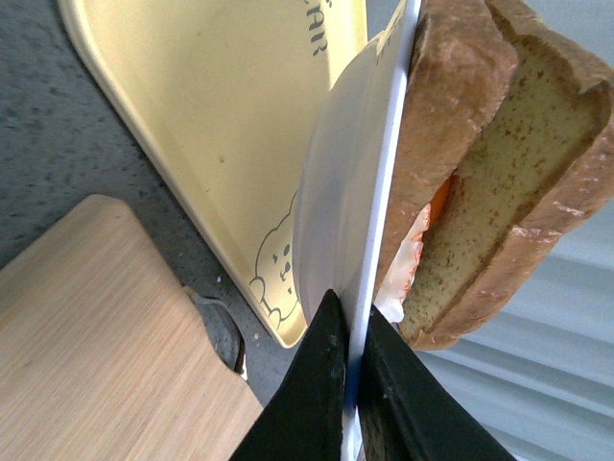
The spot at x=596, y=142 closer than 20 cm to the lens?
yes
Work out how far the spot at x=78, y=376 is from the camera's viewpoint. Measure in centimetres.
13.3
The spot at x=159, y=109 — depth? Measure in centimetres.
14.8
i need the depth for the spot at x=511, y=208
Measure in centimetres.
10.2
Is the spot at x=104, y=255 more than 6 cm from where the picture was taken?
yes
